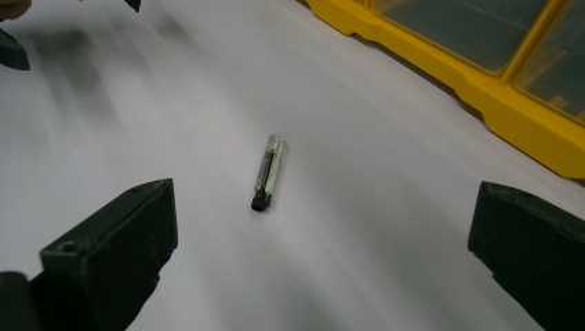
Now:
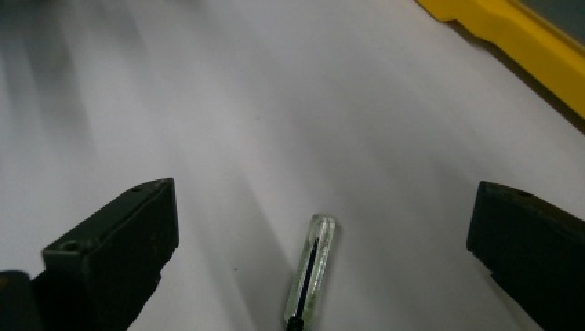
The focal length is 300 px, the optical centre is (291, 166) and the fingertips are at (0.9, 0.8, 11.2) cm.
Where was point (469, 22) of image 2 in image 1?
[361, 31]
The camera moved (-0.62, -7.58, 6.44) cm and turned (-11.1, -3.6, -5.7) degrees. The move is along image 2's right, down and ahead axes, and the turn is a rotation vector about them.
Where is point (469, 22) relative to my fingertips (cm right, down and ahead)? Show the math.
In image 1: (361, 31)
Lens distortion: small
Without the rotation = (361, 31) rotated by (11.1, 3.6, 5.7) degrees = (409, -40)
Shift in y = -40 - 22 = -62 px
Pixels from centre = -40 - 166 = -206 px
Depth = (focal length * move down - pixels from centre * move ahead) / shift = (300 * (-7.58) - (-206) * 6.44) / (-62) = (-2274 - (-1326.64)) / (-62) = -947.36 / (-62) = 15.3 cm
Right of the camera = (x - centre x) * depth / focal length = (469 - 291) * 15.3 / 300 = 9.1 cm
Down from the camera = (y - centre y) * depth / focal length = (22 - 166) * 15.3 / 300 = -7.3 cm
Offset = (right, down, depth) - fingertips = (9.1, -7.3, 15.3) - (0.9, 0.8, 11.2) = (8.2, -8.1, 4.1) cm
Between the fingers? no
